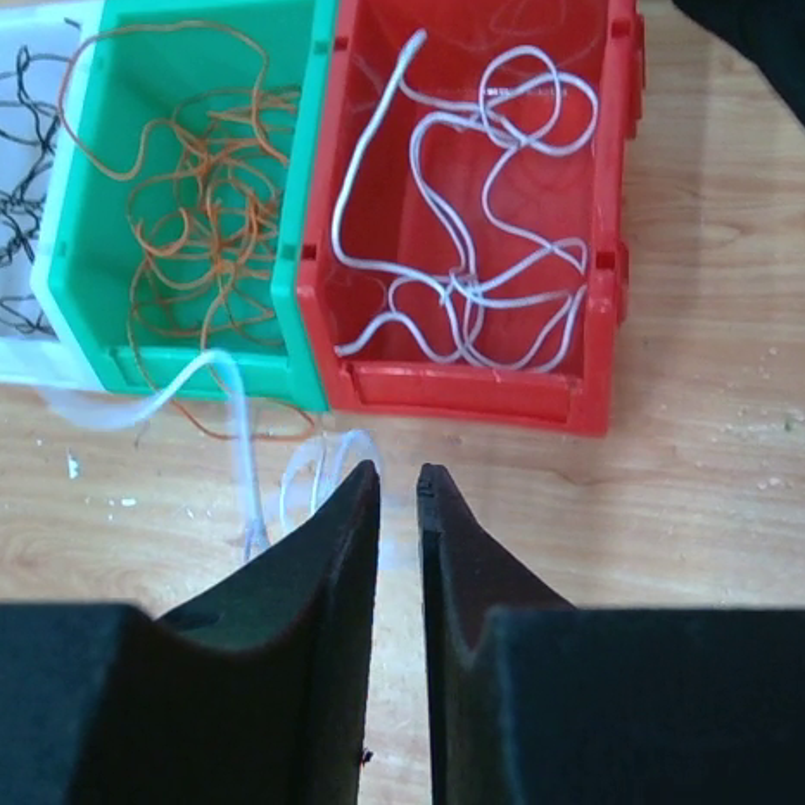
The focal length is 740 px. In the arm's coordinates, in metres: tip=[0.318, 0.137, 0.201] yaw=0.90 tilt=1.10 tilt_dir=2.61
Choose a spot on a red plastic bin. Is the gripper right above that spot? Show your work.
Red plastic bin: pixel (569, 14)
Spot straight below the gripper: (539, 519)
Offset right in the image ≈ 0.028 m
Offset up in the image ≈ 0.200 m
Image right, in the arm's axes = (cos(yaw), sin(yaw)) = (cos(0.90), sin(0.90)) = (0.622, 0.783)
Image up, in the arm's axes = (-sin(yaw), cos(yaw)) = (-0.783, 0.622)
Move = offset right × image right + offset up × image up = 0.028 × (0.622, 0.783) + 0.200 × (-0.783, 0.622) = (-0.139, 0.146) m
New position = tip + move = (0.318, 0.137) + (-0.139, 0.146) = (0.179, 0.283) m
Distance to move = √((-0.139)² + 0.146²) = 0.202 m
Lined up (within 0.02 m)? 0.202 ≥ 0.02, so no
